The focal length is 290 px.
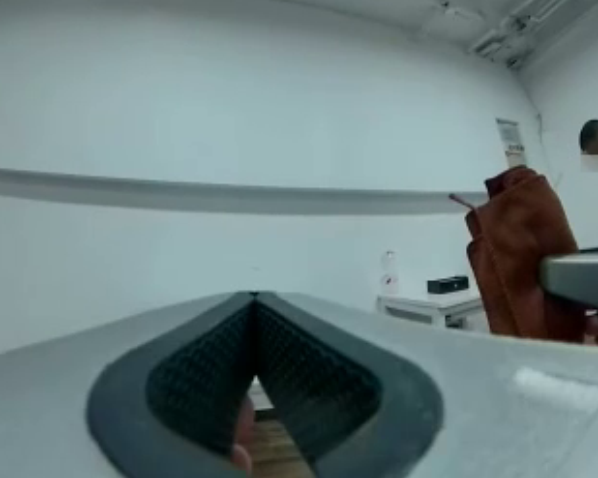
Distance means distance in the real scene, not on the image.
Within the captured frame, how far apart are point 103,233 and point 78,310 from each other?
46.5cm

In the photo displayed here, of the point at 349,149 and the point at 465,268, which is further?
the point at 465,268

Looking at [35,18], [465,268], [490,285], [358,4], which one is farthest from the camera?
[465,268]

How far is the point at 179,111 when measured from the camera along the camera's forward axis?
4.852 feet

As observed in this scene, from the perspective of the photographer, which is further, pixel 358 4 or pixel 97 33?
pixel 358 4

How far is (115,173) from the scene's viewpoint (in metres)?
1.358

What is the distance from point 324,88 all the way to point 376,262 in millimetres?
1238

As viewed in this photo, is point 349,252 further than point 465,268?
No

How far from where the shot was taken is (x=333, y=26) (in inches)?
73.88

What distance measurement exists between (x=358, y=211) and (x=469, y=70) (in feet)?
6.323

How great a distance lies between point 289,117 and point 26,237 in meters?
1.777

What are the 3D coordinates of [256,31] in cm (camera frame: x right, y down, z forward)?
(-26.1, -142.0, 165.6)

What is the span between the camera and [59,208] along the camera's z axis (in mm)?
1359

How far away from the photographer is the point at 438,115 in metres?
2.169

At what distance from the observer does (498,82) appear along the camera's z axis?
2547mm

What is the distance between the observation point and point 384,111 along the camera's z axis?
197.8 cm

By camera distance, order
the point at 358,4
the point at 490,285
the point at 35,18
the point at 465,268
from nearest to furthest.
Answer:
the point at 490,285 → the point at 35,18 → the point at 358,4 → the point at 465,268

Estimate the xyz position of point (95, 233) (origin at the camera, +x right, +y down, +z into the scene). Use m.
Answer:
(-1.136, 0.029, 1.442)

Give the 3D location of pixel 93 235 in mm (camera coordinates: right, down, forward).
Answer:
(-1145, 41, 1438)

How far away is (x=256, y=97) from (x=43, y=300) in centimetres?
176.9

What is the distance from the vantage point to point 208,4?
5.020 feet

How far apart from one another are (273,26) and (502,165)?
232.9cm

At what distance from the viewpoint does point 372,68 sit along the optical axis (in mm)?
1968
